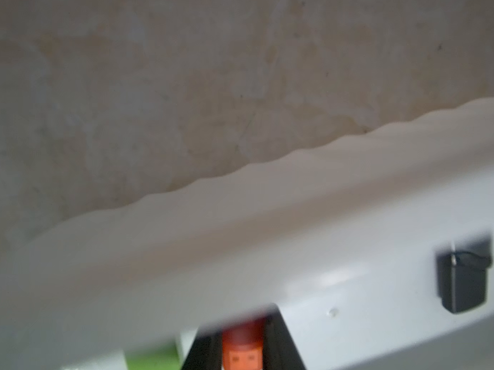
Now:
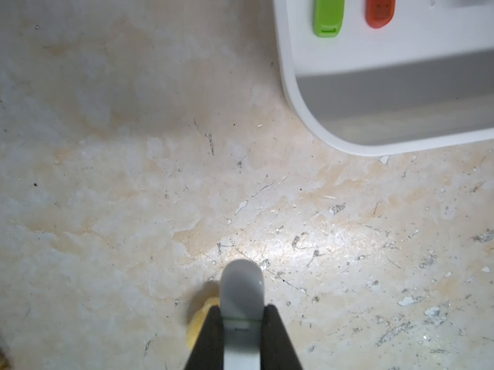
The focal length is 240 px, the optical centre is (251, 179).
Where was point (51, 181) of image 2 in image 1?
out of view
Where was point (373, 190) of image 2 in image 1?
out of view
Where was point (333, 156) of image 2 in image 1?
out of view
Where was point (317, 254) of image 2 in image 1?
out of view
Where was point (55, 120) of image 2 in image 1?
out of view
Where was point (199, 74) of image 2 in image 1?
out of view
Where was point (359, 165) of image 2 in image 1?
out of view
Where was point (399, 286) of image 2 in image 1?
out of view
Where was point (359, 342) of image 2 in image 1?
out of view
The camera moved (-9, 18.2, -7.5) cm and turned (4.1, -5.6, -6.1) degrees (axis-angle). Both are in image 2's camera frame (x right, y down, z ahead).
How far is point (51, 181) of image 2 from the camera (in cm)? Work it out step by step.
Same point in image 1: out of view, so can't triangulate
Depth ~ 19.3 cm
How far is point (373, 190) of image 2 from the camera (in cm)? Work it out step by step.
Same point in image 1: out of view, so can't triangulate
Depth ~ 20.0 cm
